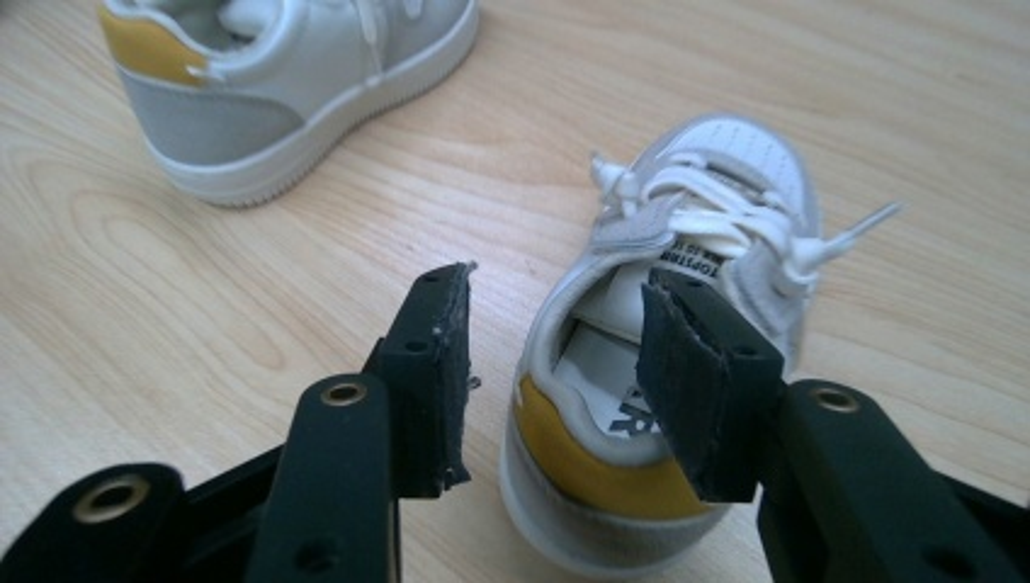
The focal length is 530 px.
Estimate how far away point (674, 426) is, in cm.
8.9
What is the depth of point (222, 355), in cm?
17.9
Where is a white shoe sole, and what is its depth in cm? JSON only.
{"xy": [241, 183], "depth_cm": 19.6}
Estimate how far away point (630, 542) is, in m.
0.104
